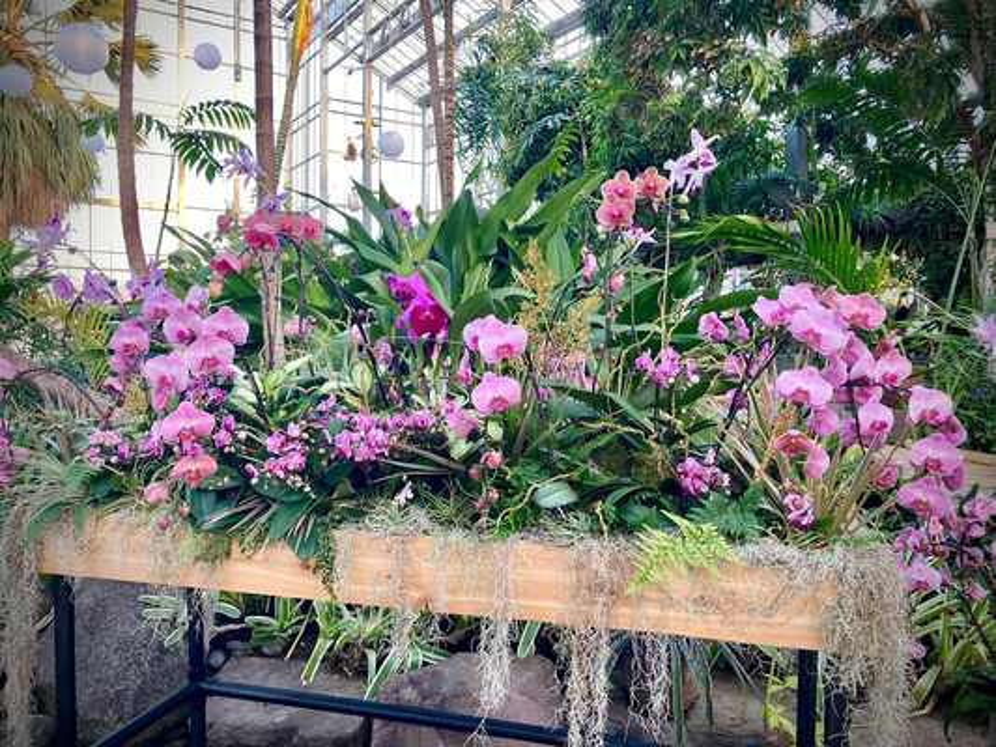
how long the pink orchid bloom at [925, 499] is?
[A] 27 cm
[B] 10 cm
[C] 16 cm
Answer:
B
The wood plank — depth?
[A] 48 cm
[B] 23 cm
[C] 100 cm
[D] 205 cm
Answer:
D
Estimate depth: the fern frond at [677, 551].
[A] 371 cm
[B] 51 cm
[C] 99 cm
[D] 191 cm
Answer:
D
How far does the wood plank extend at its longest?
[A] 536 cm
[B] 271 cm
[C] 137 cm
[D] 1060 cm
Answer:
C
